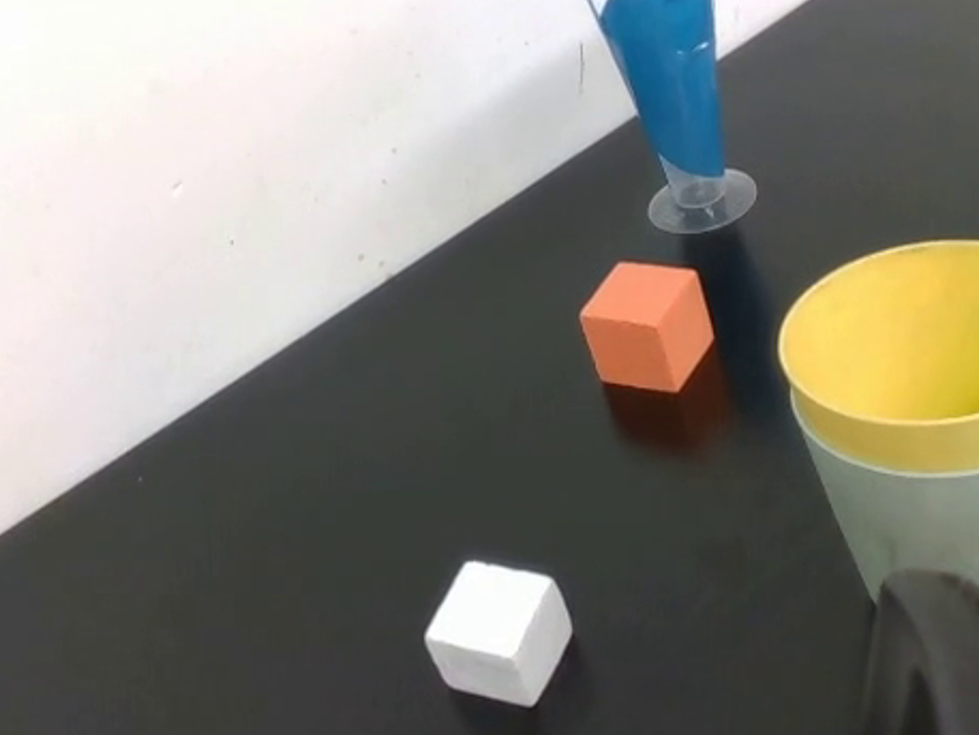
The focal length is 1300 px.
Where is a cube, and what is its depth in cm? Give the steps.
Position in the image: (500, 631)
Edge pixels: (469, 693), (529, 572)
Apparent size = √((529 - 469)² + (693 - 572)²) = 135 px
Actual size ≈ 4.3 cm
Depth = focal length · actual size / apparent size = 1300 · 4.3 / 135 = 41.4 cm
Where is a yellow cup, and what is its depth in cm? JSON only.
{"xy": [932, 356], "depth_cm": 37.7}
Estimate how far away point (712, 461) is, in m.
0.476
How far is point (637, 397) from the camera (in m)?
0.519
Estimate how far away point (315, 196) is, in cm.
61.3
